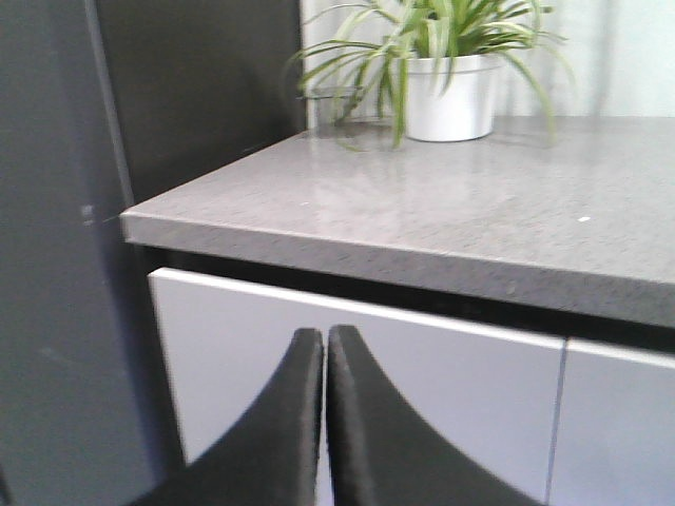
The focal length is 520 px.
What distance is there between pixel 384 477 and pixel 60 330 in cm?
82.8

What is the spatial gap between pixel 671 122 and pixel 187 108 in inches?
30.37

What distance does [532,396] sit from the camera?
0.46 metres

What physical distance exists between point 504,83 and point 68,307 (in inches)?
33.42

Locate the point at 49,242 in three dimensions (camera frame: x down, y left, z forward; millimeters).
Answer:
(18, 373, 718)

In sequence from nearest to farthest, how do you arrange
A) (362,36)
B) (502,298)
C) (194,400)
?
(502,298) < (194,400) < (362,36)

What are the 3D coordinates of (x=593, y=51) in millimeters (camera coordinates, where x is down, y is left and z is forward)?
(-308, -463, 903)

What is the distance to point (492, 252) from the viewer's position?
45.2 cm

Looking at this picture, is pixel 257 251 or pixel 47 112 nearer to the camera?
pixel 257 251

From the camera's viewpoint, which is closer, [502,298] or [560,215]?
[502,298]

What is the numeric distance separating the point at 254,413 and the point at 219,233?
504 millimetres

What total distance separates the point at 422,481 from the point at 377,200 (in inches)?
21.48

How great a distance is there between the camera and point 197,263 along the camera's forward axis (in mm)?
624

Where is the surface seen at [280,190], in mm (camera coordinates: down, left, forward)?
(-51, 56, 669)

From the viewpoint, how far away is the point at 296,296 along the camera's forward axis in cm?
55.0

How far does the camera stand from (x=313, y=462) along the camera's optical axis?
2.85 inches

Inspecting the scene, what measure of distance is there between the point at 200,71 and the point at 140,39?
0.12m

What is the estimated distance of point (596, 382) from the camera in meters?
0.43

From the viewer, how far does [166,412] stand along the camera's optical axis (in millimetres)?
773

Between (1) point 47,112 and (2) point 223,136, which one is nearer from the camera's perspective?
(1) point 47,112

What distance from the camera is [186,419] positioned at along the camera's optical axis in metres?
0.70

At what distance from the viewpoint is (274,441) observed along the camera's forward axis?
7.3 cm

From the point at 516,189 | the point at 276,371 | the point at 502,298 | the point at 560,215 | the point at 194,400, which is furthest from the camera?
the point at 194,400
